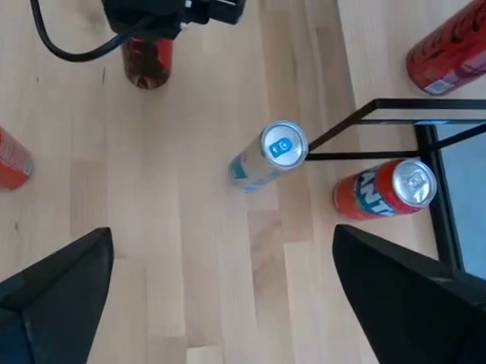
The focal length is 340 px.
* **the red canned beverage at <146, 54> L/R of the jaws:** left
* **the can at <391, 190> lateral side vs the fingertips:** right
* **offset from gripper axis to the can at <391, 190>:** 21.0 cm right, then 7.9 cm down
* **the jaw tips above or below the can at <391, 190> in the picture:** below
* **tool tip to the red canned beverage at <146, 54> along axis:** 33.7 cm
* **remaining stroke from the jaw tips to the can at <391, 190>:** 26.0 cm
